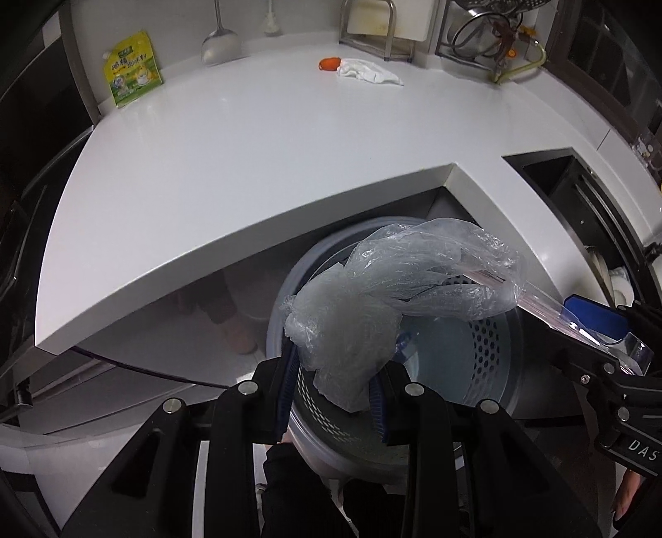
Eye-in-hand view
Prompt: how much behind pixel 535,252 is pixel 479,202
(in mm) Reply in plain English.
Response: Around 40 mm deeper.

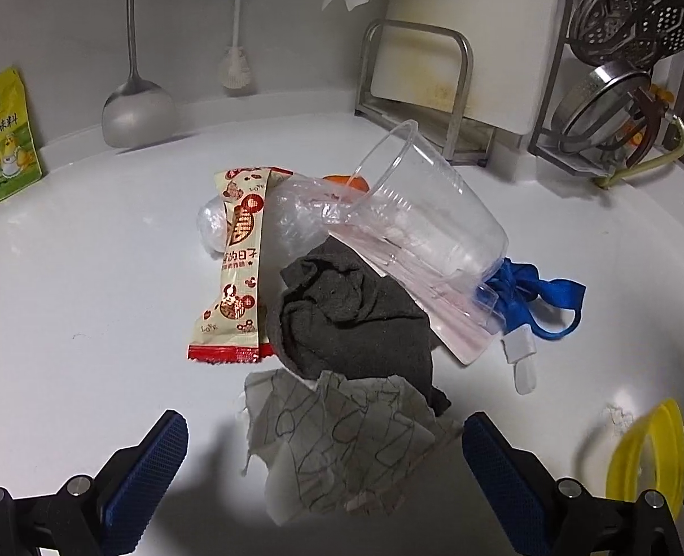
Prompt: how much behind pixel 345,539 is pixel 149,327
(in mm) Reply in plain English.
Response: Around 65 mm deeper.

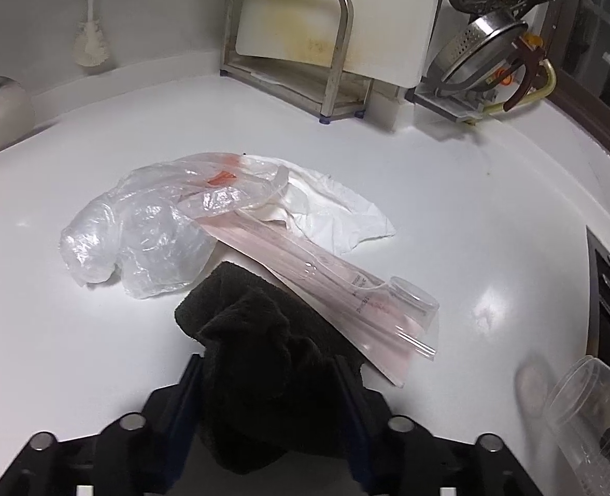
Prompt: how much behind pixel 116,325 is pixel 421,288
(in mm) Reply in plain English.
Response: Around 63 mm deeper.

